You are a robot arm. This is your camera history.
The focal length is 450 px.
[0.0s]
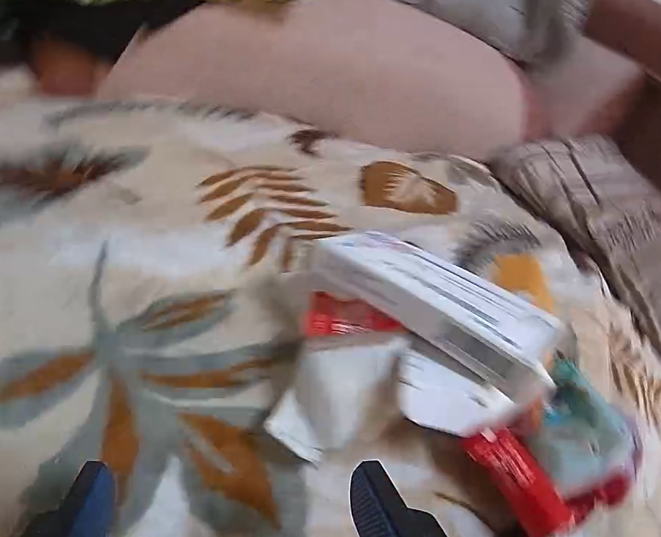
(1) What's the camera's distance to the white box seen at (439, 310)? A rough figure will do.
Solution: Approx. 7 in
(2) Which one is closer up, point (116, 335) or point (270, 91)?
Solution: Point (116, 335)
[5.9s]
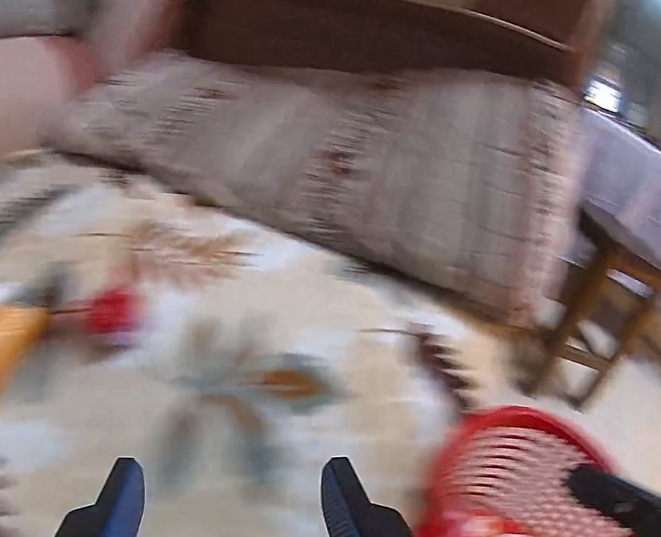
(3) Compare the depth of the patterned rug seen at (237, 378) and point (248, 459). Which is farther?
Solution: The patterned rug seen at (237, 378)
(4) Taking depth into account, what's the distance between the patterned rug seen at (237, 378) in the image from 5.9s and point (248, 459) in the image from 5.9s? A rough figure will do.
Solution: Approx. 3 in
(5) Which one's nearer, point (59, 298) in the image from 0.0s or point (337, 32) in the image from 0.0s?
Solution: Point (59, 298) in the image from 0.0s
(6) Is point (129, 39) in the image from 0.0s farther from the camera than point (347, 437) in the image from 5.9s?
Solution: Yes
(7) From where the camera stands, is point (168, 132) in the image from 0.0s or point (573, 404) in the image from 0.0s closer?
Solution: Point (573, 404) in the image from 0.0s
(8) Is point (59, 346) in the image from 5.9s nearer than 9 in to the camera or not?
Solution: No
